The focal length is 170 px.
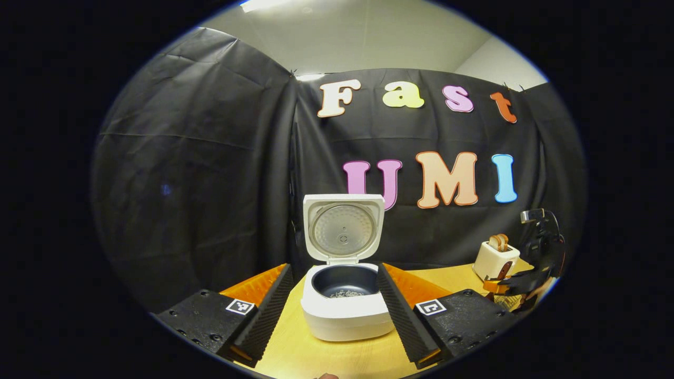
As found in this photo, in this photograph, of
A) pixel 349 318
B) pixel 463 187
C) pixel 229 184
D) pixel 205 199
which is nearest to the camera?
pixel 349 318

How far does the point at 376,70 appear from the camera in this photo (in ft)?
2.564

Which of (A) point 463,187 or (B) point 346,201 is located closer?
(B) point 346,201

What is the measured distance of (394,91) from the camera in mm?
751

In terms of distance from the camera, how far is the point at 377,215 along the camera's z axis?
478mm

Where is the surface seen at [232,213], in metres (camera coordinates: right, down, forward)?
(-0.373, 0.090, 0.518)

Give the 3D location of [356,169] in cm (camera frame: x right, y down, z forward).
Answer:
(10.1, -13.2, 85.0)

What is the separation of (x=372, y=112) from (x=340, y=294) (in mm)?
959

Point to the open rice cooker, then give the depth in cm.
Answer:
(345,295), 46.0 cm

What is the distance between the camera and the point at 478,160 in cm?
59.3

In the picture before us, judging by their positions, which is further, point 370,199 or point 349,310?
point 370,199

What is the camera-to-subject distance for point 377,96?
2.602 feet

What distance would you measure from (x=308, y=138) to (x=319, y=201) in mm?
629

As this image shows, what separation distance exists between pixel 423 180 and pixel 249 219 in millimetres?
786

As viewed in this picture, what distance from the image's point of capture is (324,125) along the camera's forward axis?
0.940m

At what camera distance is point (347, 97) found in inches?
34.17

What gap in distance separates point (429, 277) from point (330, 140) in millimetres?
935

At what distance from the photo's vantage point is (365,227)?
0.491 m
